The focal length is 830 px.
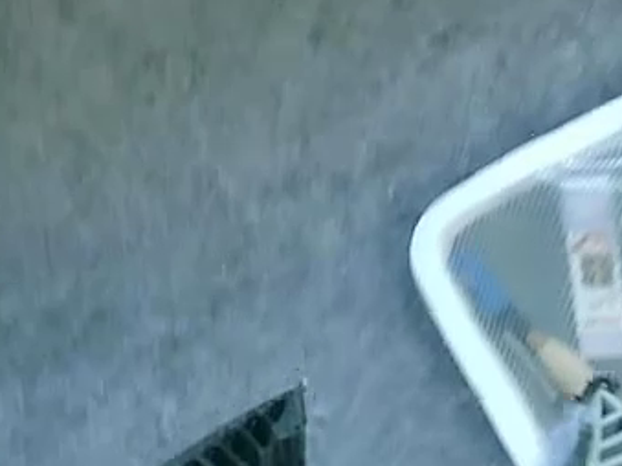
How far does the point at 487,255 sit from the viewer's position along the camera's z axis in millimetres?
292

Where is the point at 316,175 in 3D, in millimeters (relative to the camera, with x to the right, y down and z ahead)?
(2, -22, 314)

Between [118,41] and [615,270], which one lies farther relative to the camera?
[118,41]

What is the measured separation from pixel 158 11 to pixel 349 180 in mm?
107

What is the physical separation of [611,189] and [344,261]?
0.097 m

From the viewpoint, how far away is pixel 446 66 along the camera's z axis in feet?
1.014

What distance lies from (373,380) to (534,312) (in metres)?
0.061

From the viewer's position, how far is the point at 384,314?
0.298 metres

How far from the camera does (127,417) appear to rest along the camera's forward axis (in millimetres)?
315

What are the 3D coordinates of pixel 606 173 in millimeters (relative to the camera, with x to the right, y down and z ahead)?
(102, -21, 287)

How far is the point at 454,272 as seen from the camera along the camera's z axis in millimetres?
294

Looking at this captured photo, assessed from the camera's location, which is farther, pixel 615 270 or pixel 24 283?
pixel 24 283

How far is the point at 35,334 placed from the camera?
32.9cm

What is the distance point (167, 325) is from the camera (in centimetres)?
31.7

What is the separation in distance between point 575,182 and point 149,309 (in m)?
0.164

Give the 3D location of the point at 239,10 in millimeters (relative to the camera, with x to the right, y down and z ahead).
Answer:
(-28, -87, 333)

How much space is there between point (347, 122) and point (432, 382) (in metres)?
0.102

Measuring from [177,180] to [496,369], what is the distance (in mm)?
141

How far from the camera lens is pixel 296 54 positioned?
324 mm

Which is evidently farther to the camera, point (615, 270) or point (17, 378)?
point (17, 378)

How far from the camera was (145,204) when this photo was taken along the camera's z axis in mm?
328
